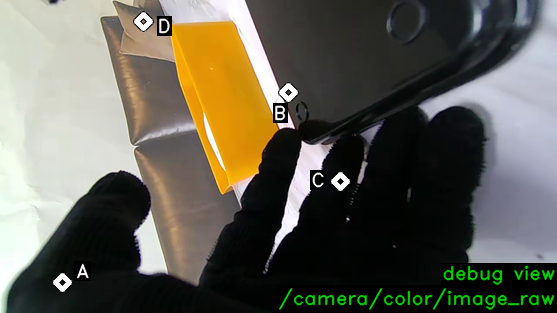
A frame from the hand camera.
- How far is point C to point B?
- Roughly 9.2 centimeters
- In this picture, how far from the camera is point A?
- Roughly 6.3 centimeters
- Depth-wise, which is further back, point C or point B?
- Point B
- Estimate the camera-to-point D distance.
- Roughly 67.7 centimeters
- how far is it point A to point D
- Roughly 81.8 centimeters
